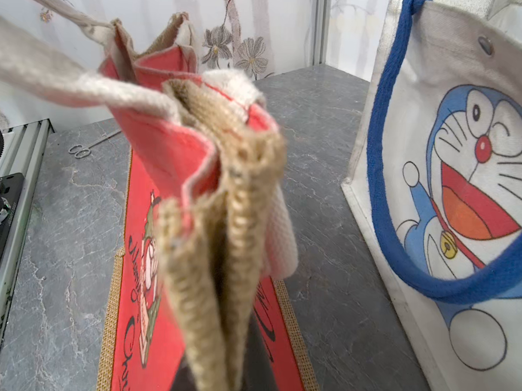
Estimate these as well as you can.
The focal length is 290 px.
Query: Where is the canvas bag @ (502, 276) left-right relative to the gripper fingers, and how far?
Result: About 0.129 metres right.
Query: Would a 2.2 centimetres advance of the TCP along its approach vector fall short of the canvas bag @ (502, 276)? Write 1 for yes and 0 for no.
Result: 1
